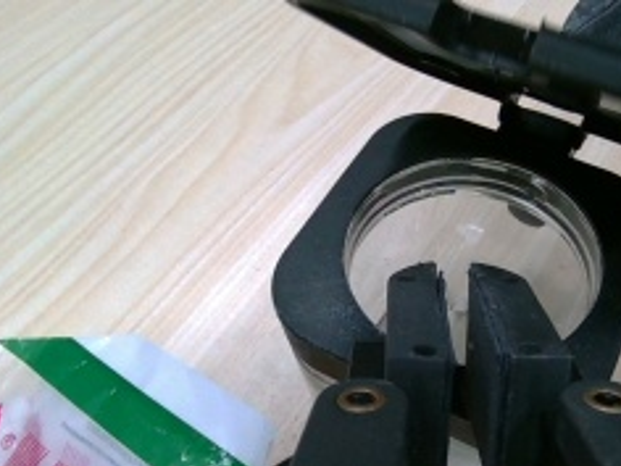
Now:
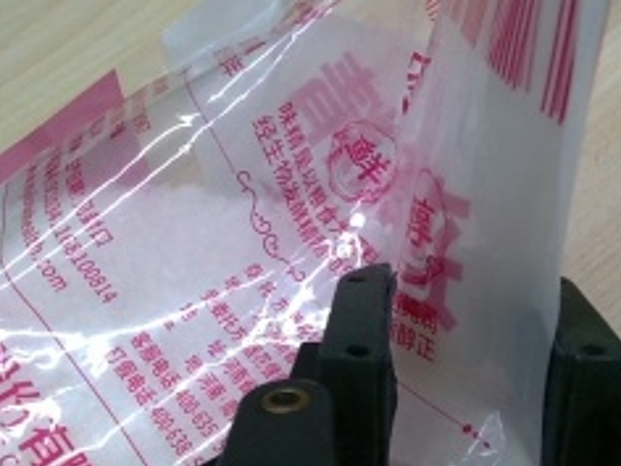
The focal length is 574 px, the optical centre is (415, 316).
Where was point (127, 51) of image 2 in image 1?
out of view
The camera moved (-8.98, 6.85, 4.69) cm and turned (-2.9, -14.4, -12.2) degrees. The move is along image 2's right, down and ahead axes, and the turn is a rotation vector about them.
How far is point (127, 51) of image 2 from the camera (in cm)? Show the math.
In image 1: out of view, so can't triangulate
Depth ≈ 19.9 cm
